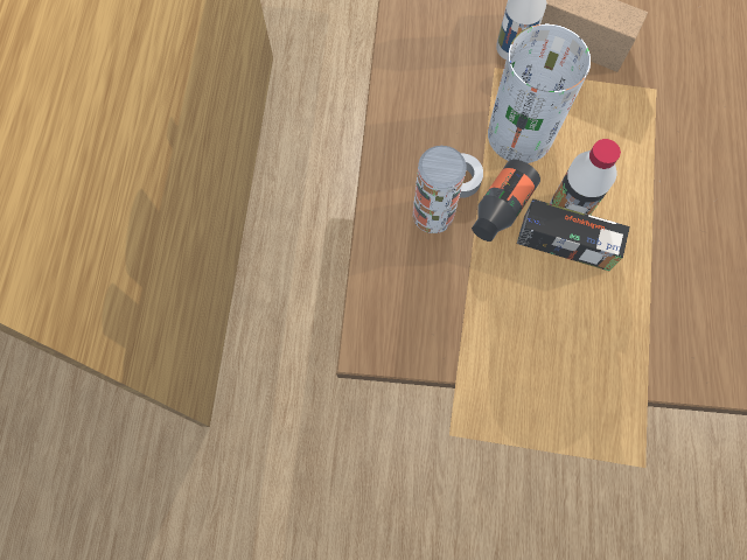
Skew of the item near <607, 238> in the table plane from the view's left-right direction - 18°
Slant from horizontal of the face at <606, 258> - 89°
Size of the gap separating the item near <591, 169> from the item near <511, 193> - 0.023 m
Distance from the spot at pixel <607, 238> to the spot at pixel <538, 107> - 0.176 m
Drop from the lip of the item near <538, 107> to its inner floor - 0.159 m
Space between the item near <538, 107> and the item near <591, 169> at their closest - 0.052 m
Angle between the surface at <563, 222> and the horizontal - 0°
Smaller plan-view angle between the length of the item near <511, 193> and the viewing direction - 35°
